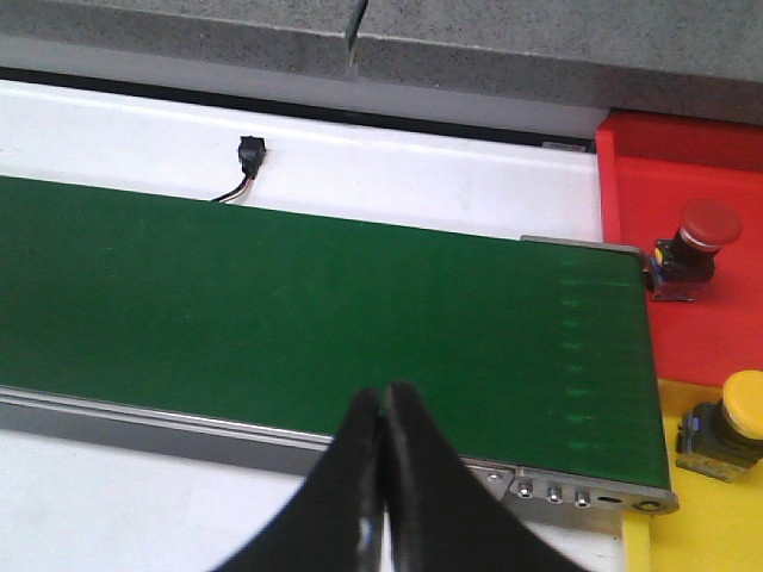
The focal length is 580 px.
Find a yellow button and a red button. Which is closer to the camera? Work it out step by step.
Yellow button: pixel (743, 390), depth ≈ 30.7 cm
Red button: pixel (711, 221), depth ≈ 36.9 cm
Depths: 30.7 < 36.9
Answer: yellow button
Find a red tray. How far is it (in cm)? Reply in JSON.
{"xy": [661, 161], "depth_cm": 50.2}
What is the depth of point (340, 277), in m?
0.352
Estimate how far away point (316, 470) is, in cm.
8.1
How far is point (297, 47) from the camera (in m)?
0.473
